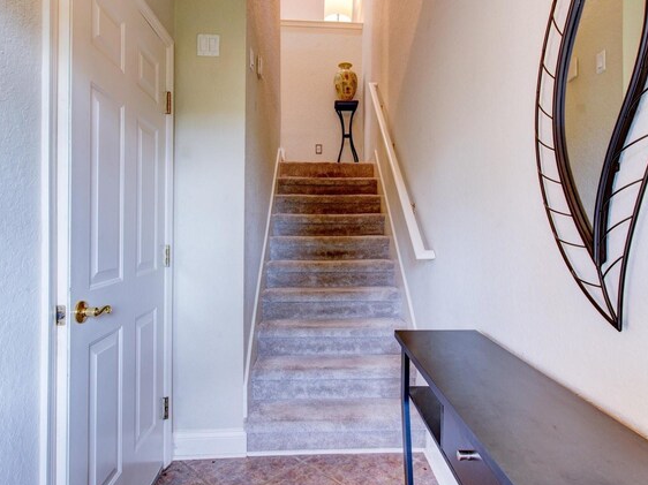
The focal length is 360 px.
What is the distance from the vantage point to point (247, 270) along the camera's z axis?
188 centimetres

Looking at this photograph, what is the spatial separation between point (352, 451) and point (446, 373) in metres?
1.20

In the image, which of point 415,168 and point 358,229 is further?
point 358,229

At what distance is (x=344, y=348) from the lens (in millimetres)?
2214

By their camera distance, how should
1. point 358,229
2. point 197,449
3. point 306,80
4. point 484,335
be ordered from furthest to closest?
point 306,80 > point 358,229 > point 197,449 > point 484,335

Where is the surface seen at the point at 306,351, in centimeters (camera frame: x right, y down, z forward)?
(-11, 67, 221)

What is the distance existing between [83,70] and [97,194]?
36 centimetres

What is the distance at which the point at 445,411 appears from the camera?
2.82 ft

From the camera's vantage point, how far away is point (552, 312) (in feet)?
2.94

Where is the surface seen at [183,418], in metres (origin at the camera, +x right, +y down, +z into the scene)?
(-0.69, 0.86, 1.78)

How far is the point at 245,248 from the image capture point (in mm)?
1819

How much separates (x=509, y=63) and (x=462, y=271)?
2.47 ft

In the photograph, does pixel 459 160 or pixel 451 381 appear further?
pixel 459 160

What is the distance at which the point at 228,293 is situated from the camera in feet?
5.79

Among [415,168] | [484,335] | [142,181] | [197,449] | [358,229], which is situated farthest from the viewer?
[358,229]

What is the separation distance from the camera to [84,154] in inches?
41.6

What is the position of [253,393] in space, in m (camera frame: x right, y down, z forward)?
(-0.38, 0.82, 1.96)

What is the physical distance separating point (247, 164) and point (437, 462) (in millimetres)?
1717

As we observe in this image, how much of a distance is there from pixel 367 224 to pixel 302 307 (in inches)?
38.5

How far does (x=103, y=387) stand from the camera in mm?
1193

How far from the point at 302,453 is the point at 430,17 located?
2299 millimetres

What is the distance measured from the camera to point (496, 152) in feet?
3.83

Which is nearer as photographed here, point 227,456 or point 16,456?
point 16,456
